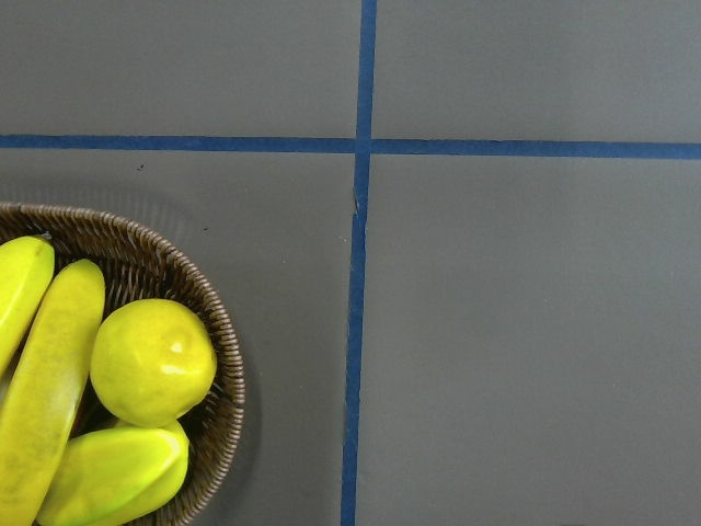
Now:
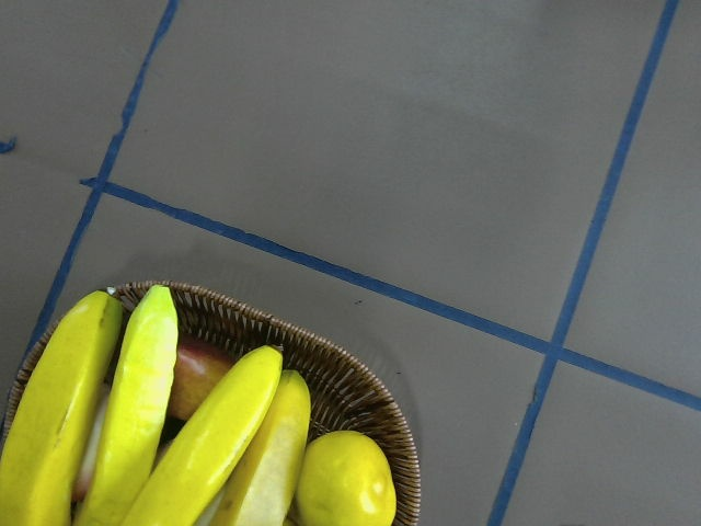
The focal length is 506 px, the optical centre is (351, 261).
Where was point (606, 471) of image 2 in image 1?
[459, 259]
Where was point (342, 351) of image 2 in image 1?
[105, 214]
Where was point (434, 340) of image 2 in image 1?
[231, 180]
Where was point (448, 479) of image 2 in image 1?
[292, 323]
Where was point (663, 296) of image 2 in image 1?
[467, 40]
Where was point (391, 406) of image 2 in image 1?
[173, 254]
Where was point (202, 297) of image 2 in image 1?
out of view
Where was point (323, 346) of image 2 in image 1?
[84, 216]
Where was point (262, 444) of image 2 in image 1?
[31, 335]
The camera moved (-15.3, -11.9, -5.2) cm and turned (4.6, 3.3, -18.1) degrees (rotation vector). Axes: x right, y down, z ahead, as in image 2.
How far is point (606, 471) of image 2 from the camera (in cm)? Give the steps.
Same point in image 1: (459, 259)
Lens distortion: small
Without the rotation = (459, 259) rotated by (-4.6, -3.3, 18.1) degrees = (419, 328)
Disparity in x = 419 - 606 = -187 px
Pixels from centre = 419 - 351 = 68 px
Depth = (focal length · move right - pixels from centre · move ahead) / disparity = (506 · (-15.3) - 68 · (-5.2)) / (-187) = (-7741.8 - (-353.6)) / (-187) = -7388.2 / (-187) = 39.5 cm
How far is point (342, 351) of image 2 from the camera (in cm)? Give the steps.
Same point in image 1: (105, 214)
Lens distortion: small
Without the rotation = (105, 214) rotated by (-4.6, -3.3, 18.1) degrees = (92, 173)
Disparity in x = 92 - 342 = -250 px
Pixels from centre = 92 - 351 = -259 px
Depth = (focal length · move right - pixels from centre · move ahead) / disparity = (506 · (-15.3) - (-259) · (-5.2)) / (-250) = (-7741.8 - 1346.8) / (-250) = -9088.6 / (-250) = 36.4 cm
